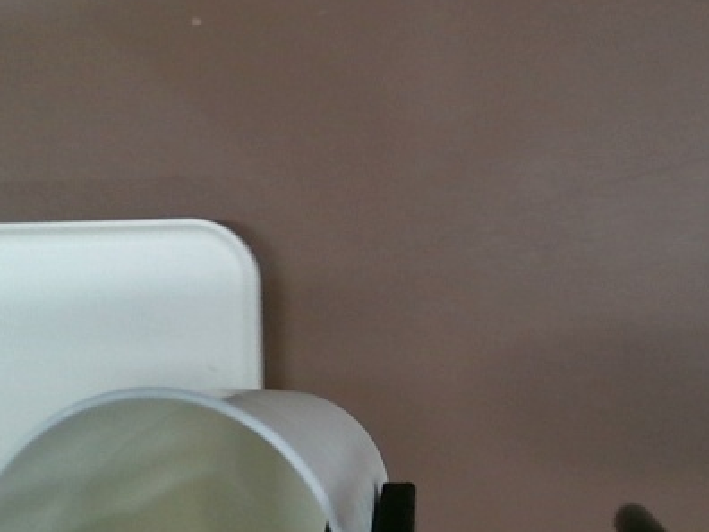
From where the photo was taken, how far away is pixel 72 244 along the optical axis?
36.4cm

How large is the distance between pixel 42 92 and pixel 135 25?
58mm

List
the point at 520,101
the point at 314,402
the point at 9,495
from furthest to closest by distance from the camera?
the point at 520,101 → the point at 314,402 → the point at 9,495

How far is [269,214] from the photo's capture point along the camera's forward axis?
357 mm

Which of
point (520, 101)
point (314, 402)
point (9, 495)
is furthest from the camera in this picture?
point (520, 101)

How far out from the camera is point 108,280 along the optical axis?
1.188 feet

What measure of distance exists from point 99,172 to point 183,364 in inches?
4.19

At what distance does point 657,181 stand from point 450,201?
4.20 inches

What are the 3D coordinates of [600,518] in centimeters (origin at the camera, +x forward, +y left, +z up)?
(34.2, -12.6, -12.9)

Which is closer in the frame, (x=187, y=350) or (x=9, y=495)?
(x=9, y=495)

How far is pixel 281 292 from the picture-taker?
35.7cm

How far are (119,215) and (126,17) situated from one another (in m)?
0.101

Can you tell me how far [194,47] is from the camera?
0.361 meters

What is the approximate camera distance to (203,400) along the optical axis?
14.2 centimetres

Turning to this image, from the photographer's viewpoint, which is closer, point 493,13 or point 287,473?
point 287,473

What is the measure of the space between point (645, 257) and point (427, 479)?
159 millimetres

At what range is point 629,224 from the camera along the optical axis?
0.341 metres

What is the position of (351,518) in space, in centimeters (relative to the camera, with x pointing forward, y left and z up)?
(13.7, 0.0, -5.0)

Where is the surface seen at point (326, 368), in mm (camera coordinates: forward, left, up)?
(355, 14, -52)

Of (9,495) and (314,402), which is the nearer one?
(9,495)

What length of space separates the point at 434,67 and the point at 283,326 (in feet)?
0.500

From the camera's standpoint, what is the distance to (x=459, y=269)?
349 millimetres

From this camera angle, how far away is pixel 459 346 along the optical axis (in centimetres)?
34.9
